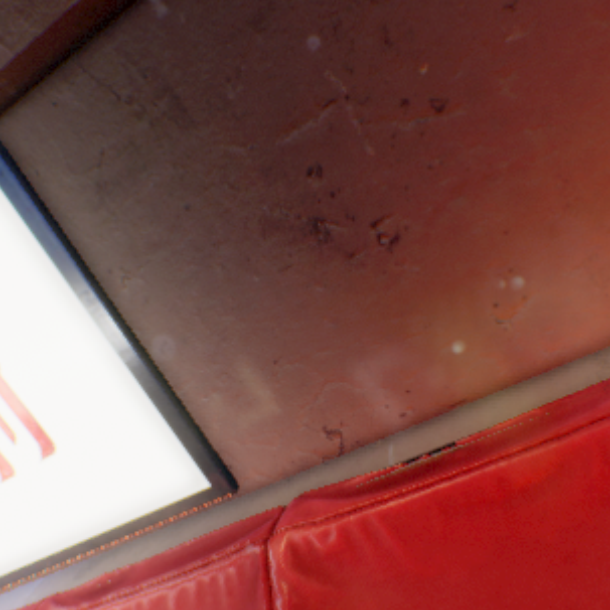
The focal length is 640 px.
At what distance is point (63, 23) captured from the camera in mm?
1903

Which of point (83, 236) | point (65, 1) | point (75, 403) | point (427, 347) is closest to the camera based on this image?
point (65, 1)

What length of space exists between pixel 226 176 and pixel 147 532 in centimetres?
160

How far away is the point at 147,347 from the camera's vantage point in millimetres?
2455

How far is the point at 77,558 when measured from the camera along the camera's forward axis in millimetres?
2898

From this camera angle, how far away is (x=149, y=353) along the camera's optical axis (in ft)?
8.08

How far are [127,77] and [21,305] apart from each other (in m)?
0.92

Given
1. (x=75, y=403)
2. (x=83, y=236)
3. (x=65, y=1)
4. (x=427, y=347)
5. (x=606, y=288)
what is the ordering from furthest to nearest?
(x=75, y=403)
(x=83, y=236)
(x=427, y=347)
(x=606, y=288)
(x=65, y=1)

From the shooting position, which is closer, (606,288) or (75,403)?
(606,288)

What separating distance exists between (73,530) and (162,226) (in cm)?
146

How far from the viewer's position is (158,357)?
246cm

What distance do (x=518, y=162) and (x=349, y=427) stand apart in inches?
42.2

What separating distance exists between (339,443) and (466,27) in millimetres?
1423

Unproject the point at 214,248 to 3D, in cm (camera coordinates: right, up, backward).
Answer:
(-31, 18, -228)

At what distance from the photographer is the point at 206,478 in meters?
2.53

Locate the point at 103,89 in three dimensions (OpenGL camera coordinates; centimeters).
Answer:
(-65, 67, -219)

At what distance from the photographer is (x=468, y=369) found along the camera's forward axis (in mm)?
2211

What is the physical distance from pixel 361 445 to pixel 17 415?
1.43m

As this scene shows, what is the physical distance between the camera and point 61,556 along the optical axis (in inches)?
112

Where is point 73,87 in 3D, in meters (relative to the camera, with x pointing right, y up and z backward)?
(-0.75, 0.68, -2.21)

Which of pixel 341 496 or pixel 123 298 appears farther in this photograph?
pixel 123 298

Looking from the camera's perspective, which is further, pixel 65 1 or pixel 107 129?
pixel 107 129

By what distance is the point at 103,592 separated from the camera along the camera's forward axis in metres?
2.43
